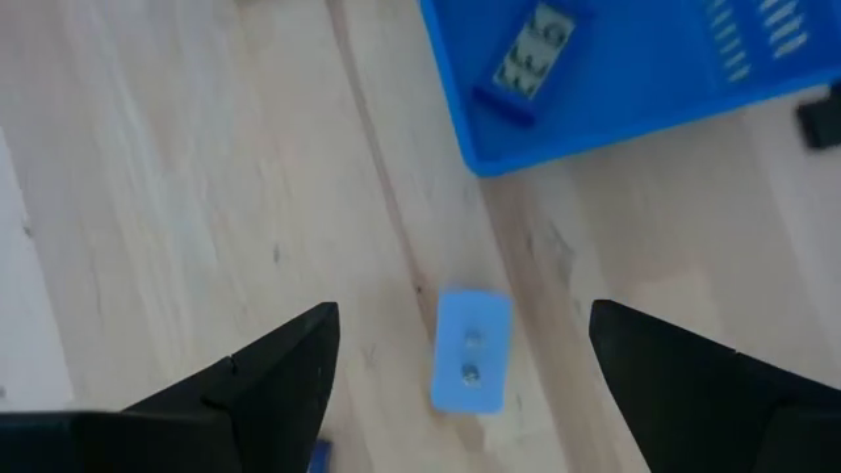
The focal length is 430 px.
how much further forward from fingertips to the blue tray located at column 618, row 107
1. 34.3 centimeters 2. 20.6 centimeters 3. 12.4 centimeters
3
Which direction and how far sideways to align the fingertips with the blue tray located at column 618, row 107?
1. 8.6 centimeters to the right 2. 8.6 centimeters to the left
1
